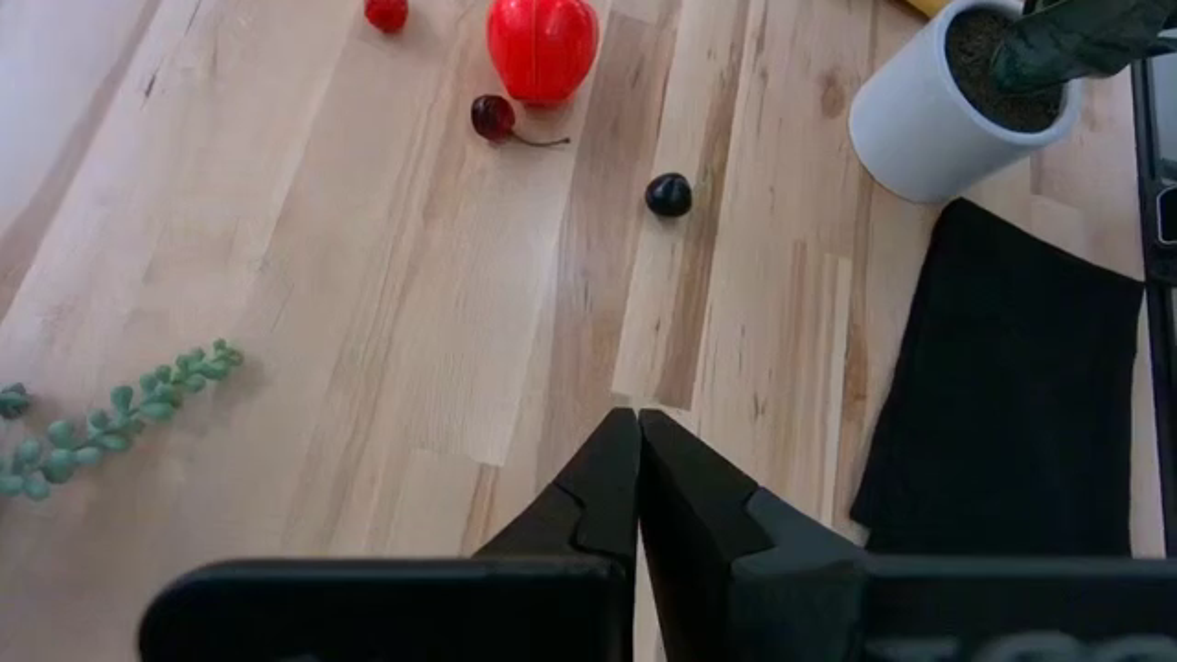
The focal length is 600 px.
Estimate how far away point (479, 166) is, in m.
0.32
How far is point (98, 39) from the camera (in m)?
0.29
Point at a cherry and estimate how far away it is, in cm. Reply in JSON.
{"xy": [491, 113], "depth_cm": 30.7}
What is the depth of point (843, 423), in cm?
33.2
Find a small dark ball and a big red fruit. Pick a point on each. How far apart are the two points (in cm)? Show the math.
Small dark ball: pixel (668, 192), depth ≈ 31.9 cm
Big red fruit: pixel (541, 30), depth ≈ 29.1 cm
Gap in the image plane ≈ 9.8 cm
Depth gap = 31.9 - 29.1 = 2.8 cm
Straight-line distance = √(gap in the image plane² + depth gap²) = √(9.8² + 2.8²) = 10.2 cm
